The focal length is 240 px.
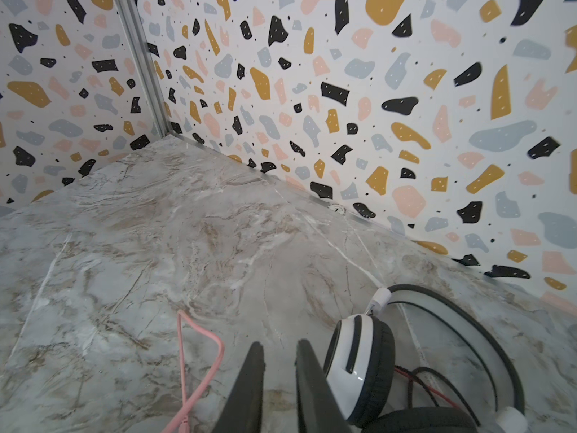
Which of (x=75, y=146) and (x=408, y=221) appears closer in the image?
(x=408, y=221)

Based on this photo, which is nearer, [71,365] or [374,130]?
[71,365]

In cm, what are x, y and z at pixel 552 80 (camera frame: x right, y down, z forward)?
(29.5, -14.3, 28.2)

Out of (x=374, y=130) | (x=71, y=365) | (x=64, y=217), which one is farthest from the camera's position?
(x=64, y=217)

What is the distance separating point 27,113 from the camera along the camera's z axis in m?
0.488

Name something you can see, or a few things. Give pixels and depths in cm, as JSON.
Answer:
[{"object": "white earcup", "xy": [359, 356], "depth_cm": 23.1}]

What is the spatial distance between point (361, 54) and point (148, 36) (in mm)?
535

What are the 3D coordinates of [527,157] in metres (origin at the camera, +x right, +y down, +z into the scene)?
(0.313, -0.072, 0.329)

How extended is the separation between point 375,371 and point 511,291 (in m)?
0.333

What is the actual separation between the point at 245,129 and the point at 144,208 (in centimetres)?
27.7

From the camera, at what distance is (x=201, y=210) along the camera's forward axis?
0.491 m

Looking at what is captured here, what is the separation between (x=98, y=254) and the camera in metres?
0.407

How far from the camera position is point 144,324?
13.12 inches

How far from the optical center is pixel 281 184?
0.580 meters

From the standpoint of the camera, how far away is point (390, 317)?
360mm

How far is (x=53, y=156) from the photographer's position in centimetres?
54.7

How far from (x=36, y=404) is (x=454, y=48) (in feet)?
2.082

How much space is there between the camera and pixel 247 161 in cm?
63.3
